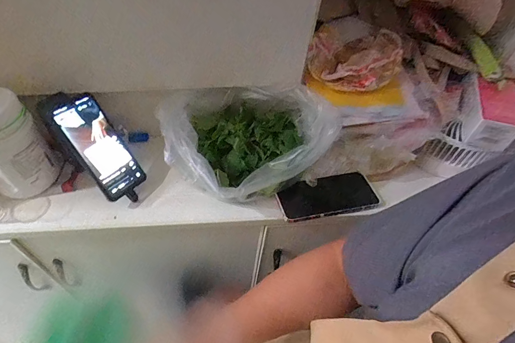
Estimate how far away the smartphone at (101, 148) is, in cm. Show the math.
Edges: (59, 95), (136, 202)
Real size across the line of sight ≈ 21.2 cm
Size in pixels = √((136 - 59)² + (202 - 95)²) = 132 px
Focal length ≈ 320 px
Depth = focal length · real size / size in pixels = 320 · 21.2 / 132 = 51.4 cm
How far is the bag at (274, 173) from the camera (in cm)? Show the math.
Edges: (163, 149), (338, 135)
Real size across the line of sight ≈ 29.1 cm
Size in pixels = √((338 - 163)² + (149 - 135)²) = 176 px
Depth = focal length · real size / size in pixels = 320 · 29.1 / 176 = 52.9 cm
